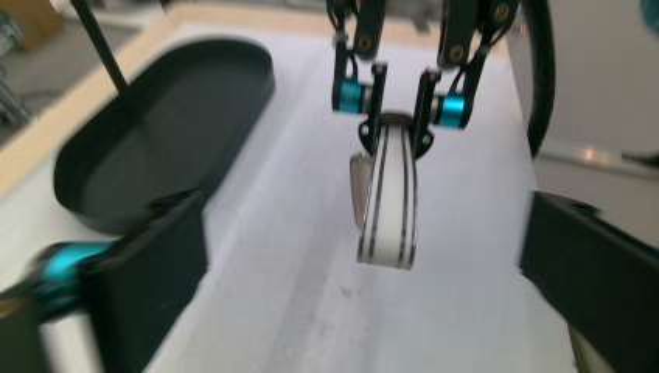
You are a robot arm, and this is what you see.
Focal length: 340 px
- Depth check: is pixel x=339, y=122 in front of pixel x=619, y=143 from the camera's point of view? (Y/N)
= Y.
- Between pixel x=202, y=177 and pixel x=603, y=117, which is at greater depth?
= pixel x=603, y=117
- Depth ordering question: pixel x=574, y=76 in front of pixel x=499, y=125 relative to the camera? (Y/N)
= N.
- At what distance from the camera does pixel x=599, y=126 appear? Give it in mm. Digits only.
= 1251
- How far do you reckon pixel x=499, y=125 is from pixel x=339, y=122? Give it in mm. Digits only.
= 182
